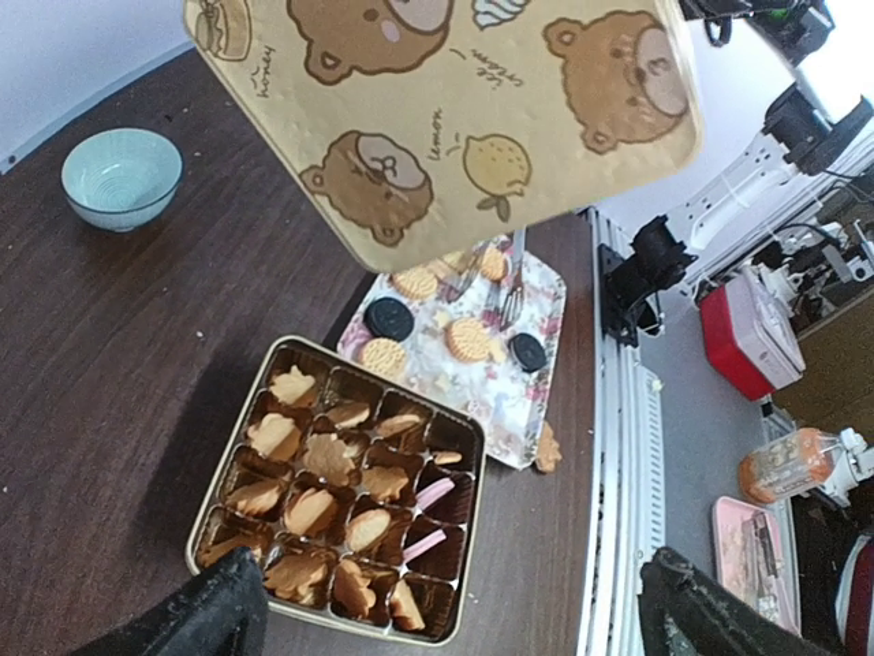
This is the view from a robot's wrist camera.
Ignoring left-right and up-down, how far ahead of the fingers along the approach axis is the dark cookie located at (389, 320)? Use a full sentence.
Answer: Counting only the direction the gripper points, the dark cookie located at (389, 320) is ahead of the jaw tips by 33.2 cm.
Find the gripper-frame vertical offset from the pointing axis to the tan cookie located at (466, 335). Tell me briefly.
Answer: Go 9.6 cm down.
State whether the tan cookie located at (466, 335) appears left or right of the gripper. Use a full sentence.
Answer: To bring the tool in line with the tan cookie located at (466, 335), nudge it right.
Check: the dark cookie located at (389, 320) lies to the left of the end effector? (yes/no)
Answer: Yes
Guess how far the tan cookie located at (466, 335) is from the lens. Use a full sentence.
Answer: From the lens, the tan cookie located at (466, 335) is about 45.8 cm away.
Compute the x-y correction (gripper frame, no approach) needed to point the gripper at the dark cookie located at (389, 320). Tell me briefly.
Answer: It's 6.0 cm to the left and 7.0 cm down.
